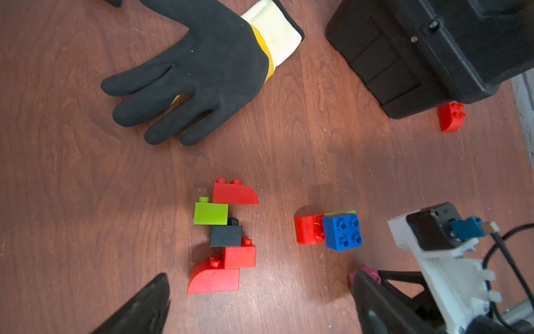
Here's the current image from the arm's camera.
**How far back from the lens is the curved red brick at <235, 195>?**
193mm

**where's the single red brick at <450, 116> from the tool tip, lateral vertical and depth**
right by 344mm; up by 18mm; forward by 285mm

**For the lime green brick at <210, 214>, what's the left/right correction for the gripper?**
left by 51mm

**Along the line the hand is pointing, how far ahead of the fingertips does the black brick at <225, 236> lie?**
76mm

**To grab the blue brick at <342, 231>, do I steer left or right?**
right

**How far away along the pointing direction is the lime green brick at <210, 214> from the gripper fingertips?**
83mm

**If I wanted my jaws lined up with the black brick at <225, 236>, how far would I slide sideways?**
left by 37mm

